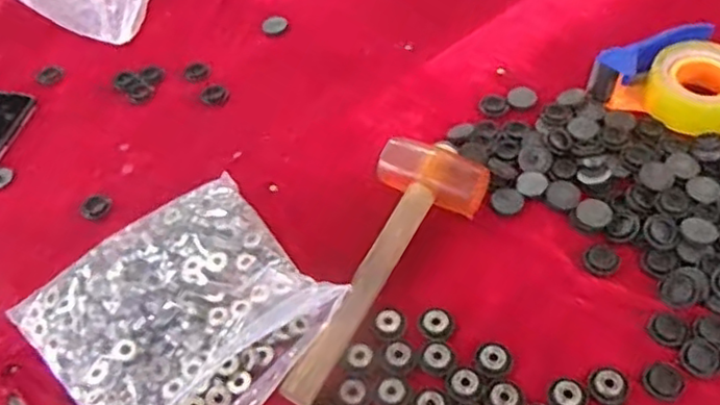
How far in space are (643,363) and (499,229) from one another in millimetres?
183

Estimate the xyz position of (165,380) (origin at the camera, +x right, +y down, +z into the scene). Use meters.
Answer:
(-0.172, 0.158, 0.587)

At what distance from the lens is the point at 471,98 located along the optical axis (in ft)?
2.60

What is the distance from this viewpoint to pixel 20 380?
0.62 m

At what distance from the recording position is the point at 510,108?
30.17 inches

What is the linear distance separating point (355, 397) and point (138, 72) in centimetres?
53.5

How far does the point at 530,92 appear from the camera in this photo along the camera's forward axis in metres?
0.78

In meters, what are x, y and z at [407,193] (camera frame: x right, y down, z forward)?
(0.048, -0.009, 0.663)

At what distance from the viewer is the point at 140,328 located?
0.60 meters

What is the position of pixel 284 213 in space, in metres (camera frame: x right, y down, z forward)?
(-0.079, 0.012, 0.701)

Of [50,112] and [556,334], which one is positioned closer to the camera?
[556,334]

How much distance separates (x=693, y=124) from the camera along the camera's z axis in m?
0.72

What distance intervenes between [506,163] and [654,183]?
0.15 metres

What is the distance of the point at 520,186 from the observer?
2.272 feet

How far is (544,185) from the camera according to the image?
2.261ft

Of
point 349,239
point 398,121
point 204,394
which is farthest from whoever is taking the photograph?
point 398,121

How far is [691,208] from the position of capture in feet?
2.15

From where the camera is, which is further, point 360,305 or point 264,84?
point 264,84

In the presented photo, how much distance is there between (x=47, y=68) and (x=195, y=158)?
0.29 metres

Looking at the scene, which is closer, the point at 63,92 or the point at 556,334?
the point at 556,334

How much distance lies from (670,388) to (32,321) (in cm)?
58.0

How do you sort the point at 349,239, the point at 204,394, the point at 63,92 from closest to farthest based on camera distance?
the point at 204,394
the point at 349,239
the point at 63,92
